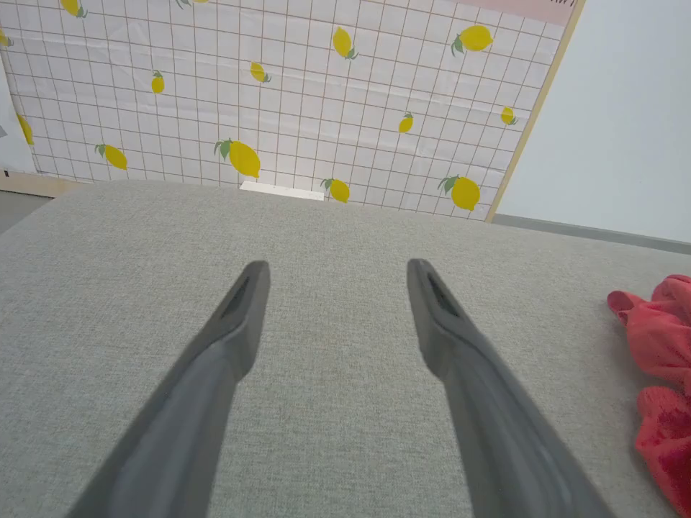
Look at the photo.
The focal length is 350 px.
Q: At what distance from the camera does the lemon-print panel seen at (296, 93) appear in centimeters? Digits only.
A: 82.2
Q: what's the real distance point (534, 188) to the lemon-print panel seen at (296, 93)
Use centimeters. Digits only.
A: 81.7
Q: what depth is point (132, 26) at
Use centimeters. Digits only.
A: 72.3
